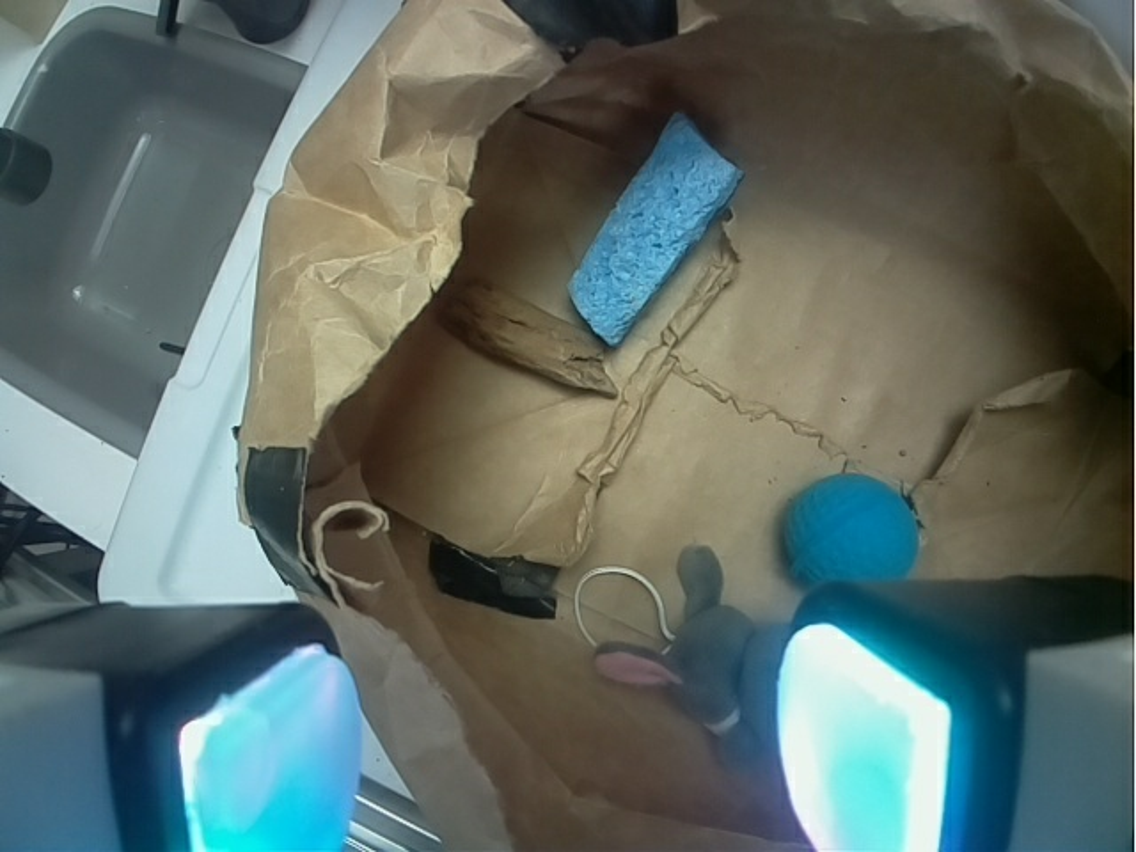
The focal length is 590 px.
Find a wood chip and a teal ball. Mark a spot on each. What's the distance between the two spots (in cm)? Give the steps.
Wood chip: at (526, 336), depth ≈ 20.0 cm
Teal ball: at (851, 529), depth ≈ 18.3 cm
Gap across the image ≈ 12.2 cm
Depth gap = 20.0 − 18.3 = 1.7 cm
Distance = √(gap across the image² + depth gap²) = √(12.2² + 1.7²) = 12.3 cm
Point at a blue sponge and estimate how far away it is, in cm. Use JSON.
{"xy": [654, 228], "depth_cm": 18.1}
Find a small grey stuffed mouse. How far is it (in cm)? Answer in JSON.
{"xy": [702, 648], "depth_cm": 18.9}
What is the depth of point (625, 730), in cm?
18.8
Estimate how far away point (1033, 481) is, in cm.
19.6
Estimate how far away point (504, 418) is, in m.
0.213
